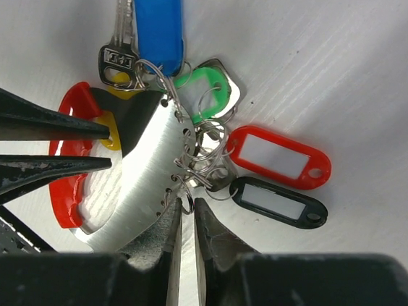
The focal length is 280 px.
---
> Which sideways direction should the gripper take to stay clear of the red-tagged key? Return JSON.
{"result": "left"}
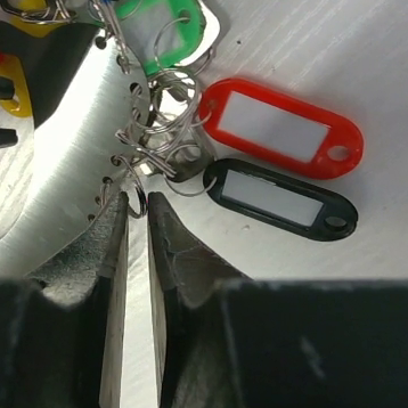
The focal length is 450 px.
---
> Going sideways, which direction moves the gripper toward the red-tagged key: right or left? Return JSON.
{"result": "right"}
